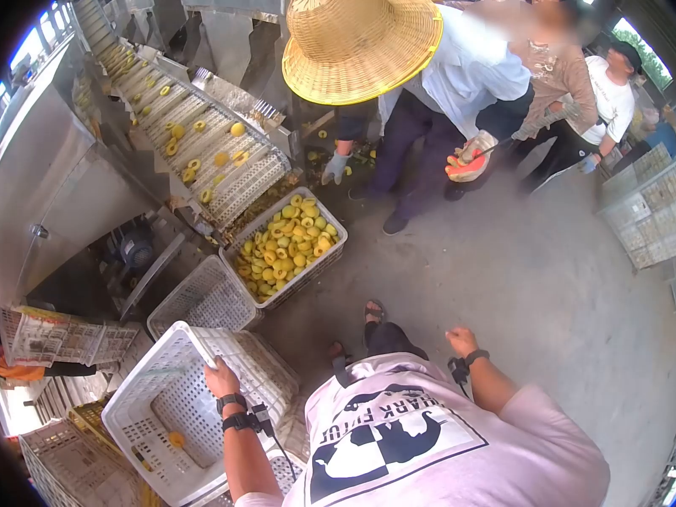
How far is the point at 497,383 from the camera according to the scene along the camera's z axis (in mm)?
378

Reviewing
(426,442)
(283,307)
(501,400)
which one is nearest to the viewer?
(426,442)

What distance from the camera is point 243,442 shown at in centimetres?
34.3

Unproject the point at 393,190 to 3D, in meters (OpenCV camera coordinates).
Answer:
(0.329, -0.380, 1.514)

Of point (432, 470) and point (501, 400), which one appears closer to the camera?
point (432, 470)

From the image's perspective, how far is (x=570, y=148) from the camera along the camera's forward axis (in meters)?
1.035

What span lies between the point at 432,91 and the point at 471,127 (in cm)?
21.2

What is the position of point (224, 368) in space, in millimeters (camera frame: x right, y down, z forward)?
(-248, 244, 481)

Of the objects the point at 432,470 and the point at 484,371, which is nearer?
the point at 432,470

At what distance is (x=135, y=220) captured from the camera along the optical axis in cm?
88.4

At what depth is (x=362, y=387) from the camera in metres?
0.370

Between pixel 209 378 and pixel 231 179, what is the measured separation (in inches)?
29.50

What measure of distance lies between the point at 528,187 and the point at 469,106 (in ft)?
4.361

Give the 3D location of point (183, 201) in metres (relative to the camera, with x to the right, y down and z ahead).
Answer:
(-0.579, -0.194, 0.835)

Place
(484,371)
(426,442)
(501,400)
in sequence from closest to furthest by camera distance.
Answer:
1. (426,442)
2. (501,400)
3. (484,371)

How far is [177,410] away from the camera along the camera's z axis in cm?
69.0

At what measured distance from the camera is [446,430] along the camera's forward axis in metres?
0.200

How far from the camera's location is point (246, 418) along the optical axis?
404 millimetres

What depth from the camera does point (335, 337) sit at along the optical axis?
139.7 cm

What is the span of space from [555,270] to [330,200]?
1796 mm

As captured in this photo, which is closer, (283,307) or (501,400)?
(501,400)

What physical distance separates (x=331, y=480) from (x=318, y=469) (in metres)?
0.044

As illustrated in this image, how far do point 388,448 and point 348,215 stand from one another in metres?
1.404
